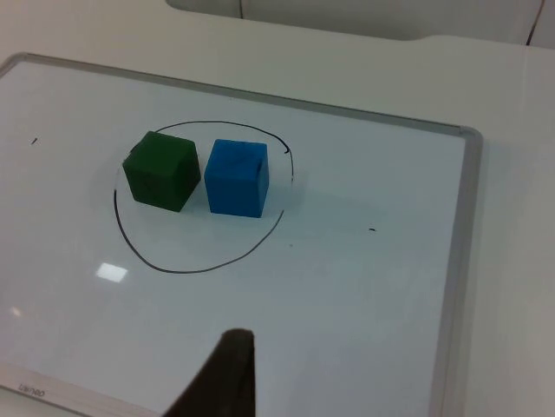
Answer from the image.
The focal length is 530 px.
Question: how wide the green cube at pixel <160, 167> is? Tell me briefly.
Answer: roughly 7.2 cm

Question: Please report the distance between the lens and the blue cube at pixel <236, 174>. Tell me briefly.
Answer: Roughly 45.8 cm.

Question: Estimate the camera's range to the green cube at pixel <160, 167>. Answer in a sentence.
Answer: It's about 46.8 cm away.

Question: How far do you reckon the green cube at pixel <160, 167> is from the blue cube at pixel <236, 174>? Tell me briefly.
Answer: Around 6.8 cm, point to point.

